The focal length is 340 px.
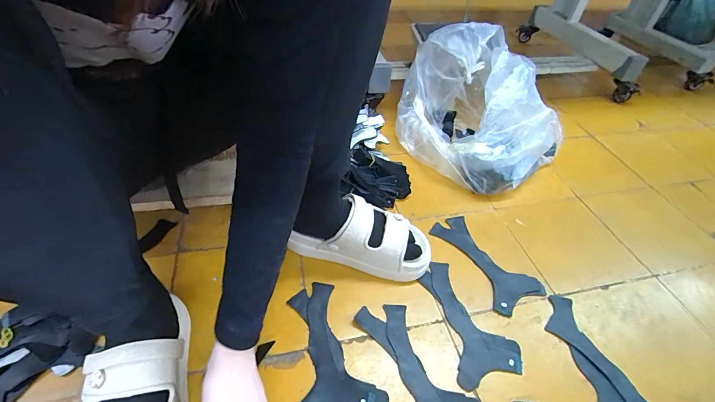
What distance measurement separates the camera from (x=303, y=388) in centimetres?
44.4

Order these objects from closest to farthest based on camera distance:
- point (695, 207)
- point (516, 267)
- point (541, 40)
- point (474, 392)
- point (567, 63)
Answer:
point (474, 392) → point (516, 267) → point (695, 207) → point (567, 63) → point (541, 40)

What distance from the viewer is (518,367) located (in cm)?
47.4

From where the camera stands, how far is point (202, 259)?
1.851 feet

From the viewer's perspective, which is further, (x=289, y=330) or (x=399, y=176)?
(x=399, y=176)

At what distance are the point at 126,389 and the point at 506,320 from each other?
499 mm

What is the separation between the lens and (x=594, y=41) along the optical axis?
1015 mm

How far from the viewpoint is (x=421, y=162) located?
0.76 m

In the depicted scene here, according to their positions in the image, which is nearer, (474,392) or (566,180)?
(474,392)

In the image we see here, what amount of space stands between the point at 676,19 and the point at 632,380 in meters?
1.38

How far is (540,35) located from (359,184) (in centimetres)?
101.7

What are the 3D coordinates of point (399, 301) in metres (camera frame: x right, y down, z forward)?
(0.066, 0.157, 0.538)

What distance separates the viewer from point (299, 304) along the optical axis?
52.2cm

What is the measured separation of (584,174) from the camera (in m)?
0.91

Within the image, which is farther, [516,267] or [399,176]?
[399,176]

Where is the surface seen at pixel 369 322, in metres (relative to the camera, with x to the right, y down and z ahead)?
(0.017, 0.182, 0.513)

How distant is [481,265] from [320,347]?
303mm

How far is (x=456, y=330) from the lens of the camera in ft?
1.67

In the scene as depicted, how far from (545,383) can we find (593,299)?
185mm

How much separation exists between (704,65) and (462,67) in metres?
0.71

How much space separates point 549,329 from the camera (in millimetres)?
520

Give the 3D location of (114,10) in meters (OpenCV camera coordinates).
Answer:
(-0.163, -0.128, 0.230)

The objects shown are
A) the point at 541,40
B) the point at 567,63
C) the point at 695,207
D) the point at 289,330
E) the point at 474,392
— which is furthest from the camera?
the point at 541,40
